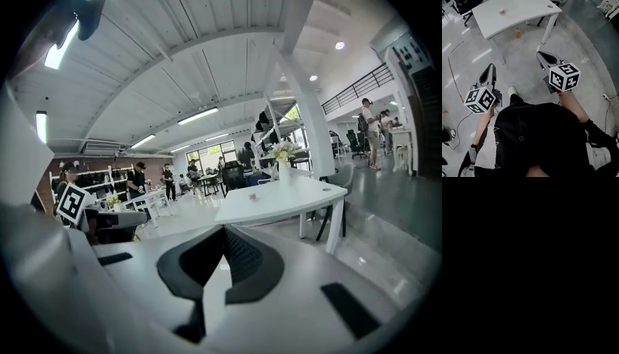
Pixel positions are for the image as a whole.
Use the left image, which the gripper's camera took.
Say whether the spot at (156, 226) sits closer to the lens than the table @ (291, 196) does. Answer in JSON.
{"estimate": false}

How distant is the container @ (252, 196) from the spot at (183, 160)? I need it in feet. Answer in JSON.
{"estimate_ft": 14.5}

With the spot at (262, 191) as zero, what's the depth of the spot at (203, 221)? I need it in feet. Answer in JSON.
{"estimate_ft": 4.2}

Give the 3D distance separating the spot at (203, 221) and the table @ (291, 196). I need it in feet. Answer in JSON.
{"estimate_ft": 6.5}

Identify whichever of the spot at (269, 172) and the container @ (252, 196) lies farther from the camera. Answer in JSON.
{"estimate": "spot at (269, 172)"}

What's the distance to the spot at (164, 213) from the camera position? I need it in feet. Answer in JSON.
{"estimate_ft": 9.7}

